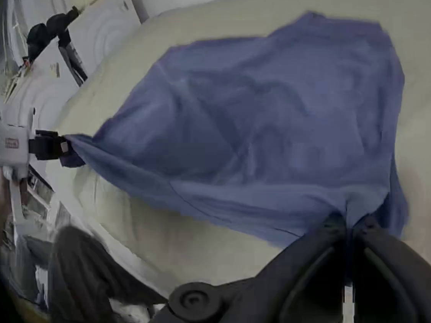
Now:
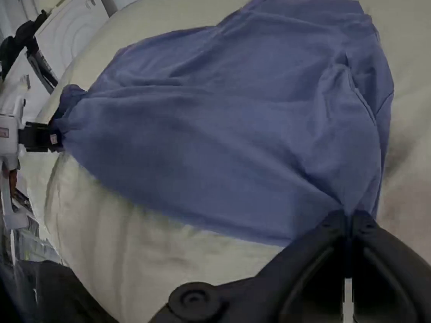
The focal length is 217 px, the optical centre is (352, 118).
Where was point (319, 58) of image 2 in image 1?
[356, 60]
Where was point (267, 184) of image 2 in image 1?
[324, 134]
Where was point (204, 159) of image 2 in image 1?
[274, 121]
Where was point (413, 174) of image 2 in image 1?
[421, 131]
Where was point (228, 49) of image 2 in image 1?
[284, 52]
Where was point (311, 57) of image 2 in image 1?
[350, 60]
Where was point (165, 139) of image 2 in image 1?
[239, 109]
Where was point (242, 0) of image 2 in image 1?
[283, 18]
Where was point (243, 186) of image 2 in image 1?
[306, 137]
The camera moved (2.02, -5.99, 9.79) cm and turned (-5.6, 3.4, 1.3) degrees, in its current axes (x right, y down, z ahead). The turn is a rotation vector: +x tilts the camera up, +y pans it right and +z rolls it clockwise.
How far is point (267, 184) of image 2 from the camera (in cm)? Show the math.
Match in image 1: (324, 134)
Lens distortion: too large to triangulate
Depth by eye ≈ 16.6 cm
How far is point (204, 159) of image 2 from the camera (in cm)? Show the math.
Match in image 1: (274, 121)
Lens distortion: too large to triangulate
Depth by eye ≈ 17.5 cm
